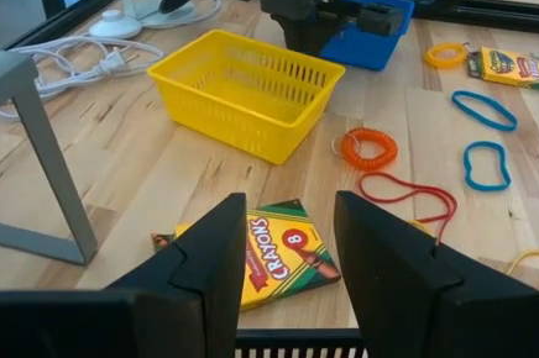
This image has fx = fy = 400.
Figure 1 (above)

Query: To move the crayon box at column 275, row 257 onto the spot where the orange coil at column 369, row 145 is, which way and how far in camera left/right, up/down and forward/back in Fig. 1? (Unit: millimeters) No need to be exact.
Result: 94 millimeters to the right, 72 millimeters up, 110 millimeters forward.
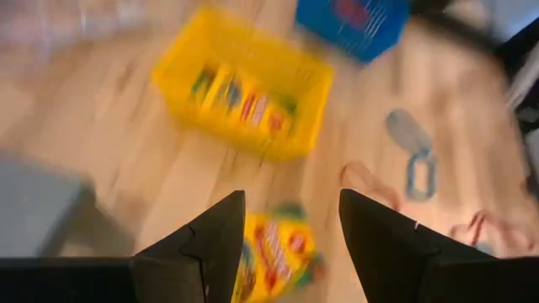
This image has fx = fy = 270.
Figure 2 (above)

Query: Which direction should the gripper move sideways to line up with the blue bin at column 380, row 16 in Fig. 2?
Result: Right.
